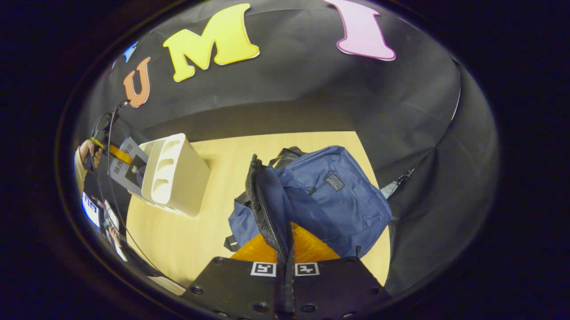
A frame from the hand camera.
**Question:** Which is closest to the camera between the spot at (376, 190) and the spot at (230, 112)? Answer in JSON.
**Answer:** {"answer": "spot at (376, 190)"}

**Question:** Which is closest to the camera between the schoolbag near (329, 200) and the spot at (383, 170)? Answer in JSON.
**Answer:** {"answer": "schoolbag near (329, 200)"}

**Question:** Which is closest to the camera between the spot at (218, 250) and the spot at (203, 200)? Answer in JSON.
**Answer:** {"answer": "spot at (218, 250)"}

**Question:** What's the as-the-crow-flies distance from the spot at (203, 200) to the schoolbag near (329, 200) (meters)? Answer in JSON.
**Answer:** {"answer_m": 0.405}

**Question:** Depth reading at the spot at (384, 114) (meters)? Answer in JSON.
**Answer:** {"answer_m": 0.376}

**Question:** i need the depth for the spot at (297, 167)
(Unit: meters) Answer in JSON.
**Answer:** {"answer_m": 0.390}

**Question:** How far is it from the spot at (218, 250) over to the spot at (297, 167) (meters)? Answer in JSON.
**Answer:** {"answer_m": 0.364}

